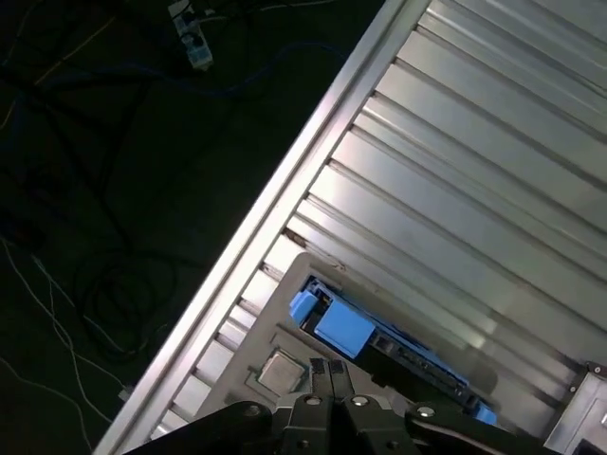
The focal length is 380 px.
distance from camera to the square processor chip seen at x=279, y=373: 33.1 centimeters
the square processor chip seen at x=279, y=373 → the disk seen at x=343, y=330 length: 16.0 centimeters
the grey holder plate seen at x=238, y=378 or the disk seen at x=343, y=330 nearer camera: the disk
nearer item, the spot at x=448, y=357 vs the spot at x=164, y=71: the spot at x=448, y=357
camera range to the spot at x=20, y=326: 122.1 centimeters
